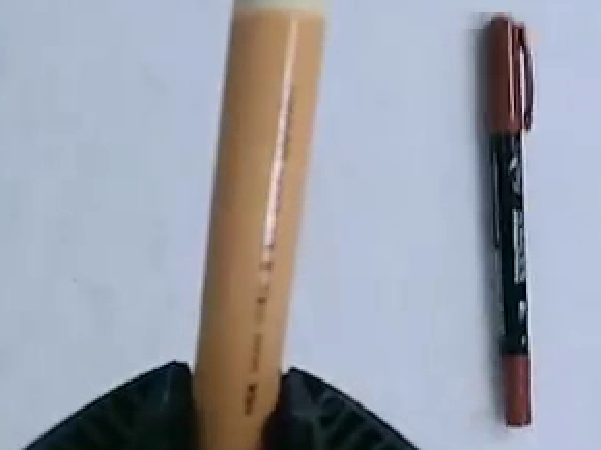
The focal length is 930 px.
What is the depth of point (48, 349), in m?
0.31
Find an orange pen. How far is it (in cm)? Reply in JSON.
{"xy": [247, 206], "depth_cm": 12.6}
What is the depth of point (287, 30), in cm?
12.3
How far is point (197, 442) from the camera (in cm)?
13.1
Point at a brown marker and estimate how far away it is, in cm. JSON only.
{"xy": [510, 225], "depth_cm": 34.2}
